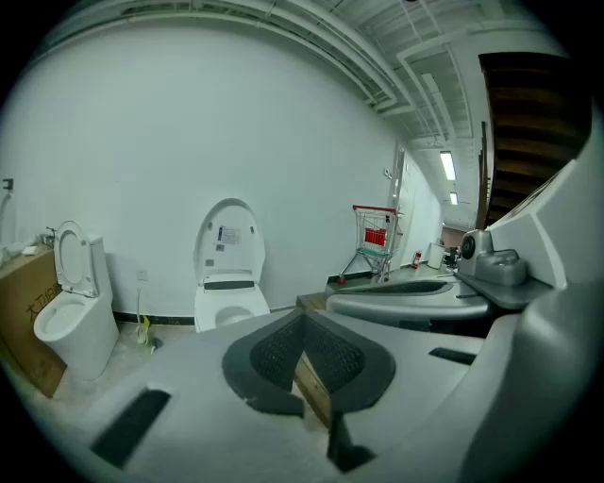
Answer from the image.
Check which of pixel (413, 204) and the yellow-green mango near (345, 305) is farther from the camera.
Can't see any yellow-green mango

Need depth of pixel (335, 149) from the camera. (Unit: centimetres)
119.7cm

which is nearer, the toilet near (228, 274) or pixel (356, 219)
The toilet near (228, 274)

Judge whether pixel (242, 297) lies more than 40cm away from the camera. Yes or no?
Yes

